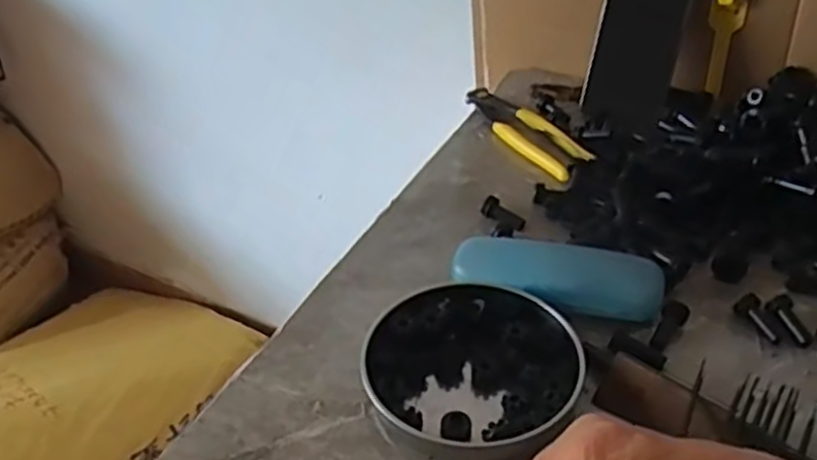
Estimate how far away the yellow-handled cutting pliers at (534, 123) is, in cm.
71.8
